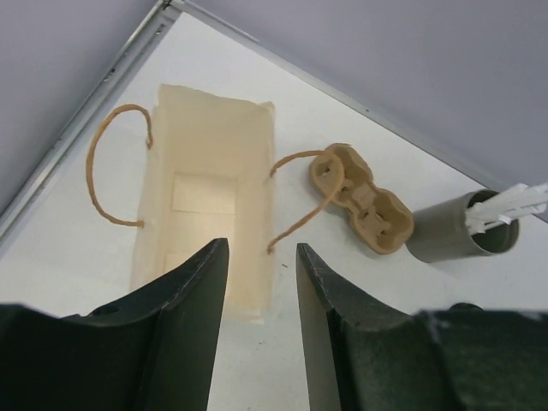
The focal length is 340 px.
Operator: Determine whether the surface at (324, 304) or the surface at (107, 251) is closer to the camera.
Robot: the surface at (324, 304)
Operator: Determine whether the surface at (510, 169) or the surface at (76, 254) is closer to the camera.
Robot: the surface at (76, 254)
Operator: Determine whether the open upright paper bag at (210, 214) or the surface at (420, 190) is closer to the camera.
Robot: the open upright paper bag at (210, 214)
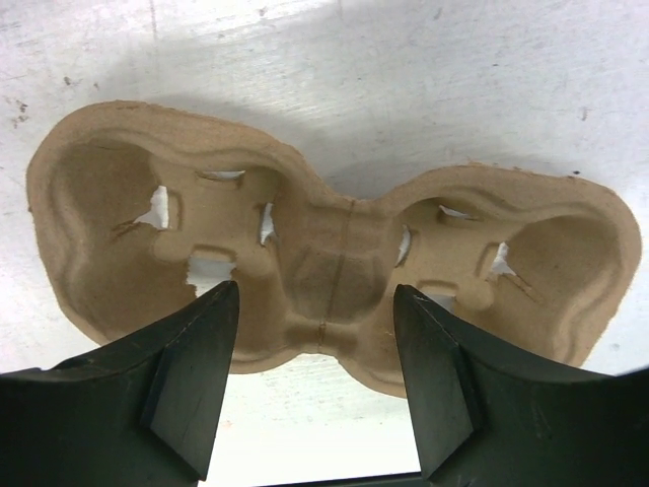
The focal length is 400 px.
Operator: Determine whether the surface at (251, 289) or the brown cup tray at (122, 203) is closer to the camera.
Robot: the brown cup tray at (122, 203)
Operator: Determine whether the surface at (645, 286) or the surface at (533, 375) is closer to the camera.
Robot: the surface at (533, 375)
